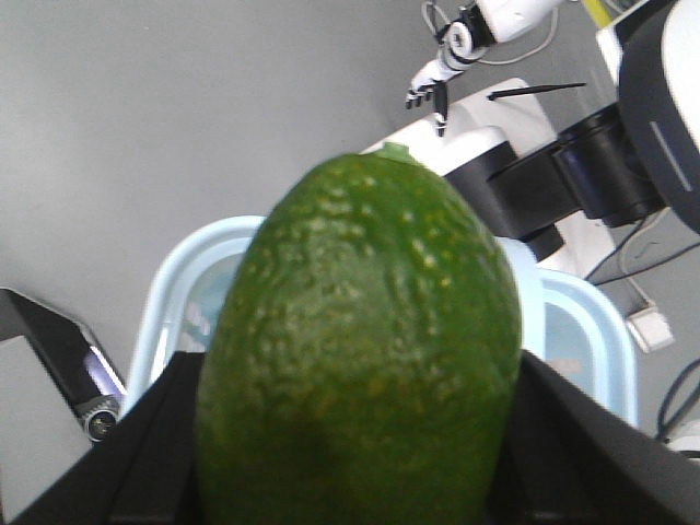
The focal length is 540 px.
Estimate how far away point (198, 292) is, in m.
0.303
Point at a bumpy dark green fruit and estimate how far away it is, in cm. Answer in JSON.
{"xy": [361, 317], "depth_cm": 8.2}
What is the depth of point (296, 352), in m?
0.082
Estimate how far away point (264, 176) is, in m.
1.238
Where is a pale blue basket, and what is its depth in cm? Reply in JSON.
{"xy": [154, 317], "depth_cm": 28.6}
